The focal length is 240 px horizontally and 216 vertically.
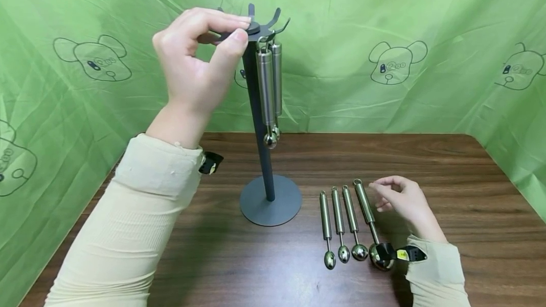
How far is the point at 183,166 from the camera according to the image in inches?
9.47

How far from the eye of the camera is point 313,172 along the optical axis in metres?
0.59

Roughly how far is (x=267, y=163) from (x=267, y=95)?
7.15 inches

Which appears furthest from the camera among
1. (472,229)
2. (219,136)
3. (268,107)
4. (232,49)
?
(219,136)

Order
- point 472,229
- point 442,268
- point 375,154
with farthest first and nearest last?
1. point 375,154
2. point 472,229
3. point 442,268

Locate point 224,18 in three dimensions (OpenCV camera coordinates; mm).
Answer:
(-43, -134, 212)

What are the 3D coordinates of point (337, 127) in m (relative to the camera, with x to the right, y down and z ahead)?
(0.186, -0.083, 0.666)

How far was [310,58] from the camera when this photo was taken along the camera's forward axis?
477 mm

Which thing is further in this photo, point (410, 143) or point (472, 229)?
point (410, 143)

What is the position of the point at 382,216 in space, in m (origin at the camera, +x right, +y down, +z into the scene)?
(0.252, 0.161, 0.534)

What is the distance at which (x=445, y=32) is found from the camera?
1.409 ft

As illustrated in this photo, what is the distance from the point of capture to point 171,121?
23.7 cm

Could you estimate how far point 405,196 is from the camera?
39.2cm

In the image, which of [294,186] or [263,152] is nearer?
[263,152]

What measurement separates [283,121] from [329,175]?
0.20 meters

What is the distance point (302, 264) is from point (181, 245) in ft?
0.77

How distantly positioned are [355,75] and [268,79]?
33.9cm

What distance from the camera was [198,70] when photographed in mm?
209

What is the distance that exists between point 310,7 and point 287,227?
1.527 feet

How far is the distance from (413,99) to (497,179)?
305 millimetres

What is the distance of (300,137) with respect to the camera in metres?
0.68

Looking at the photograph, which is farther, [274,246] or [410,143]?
[410,143]

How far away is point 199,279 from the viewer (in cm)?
44.6
